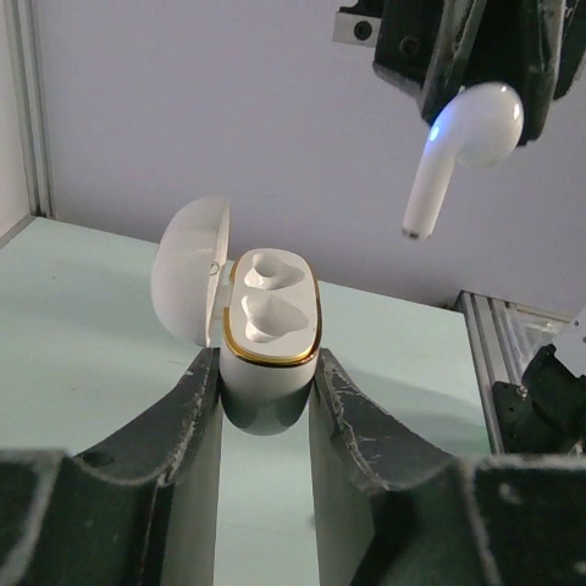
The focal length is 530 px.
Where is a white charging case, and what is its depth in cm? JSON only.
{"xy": [256, 305], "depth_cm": 12.2}
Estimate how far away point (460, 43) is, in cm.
9.8
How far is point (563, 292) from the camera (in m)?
0.854
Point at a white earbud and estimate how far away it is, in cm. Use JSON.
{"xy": [476, 128], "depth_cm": 9.6}
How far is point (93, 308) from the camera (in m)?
0.700
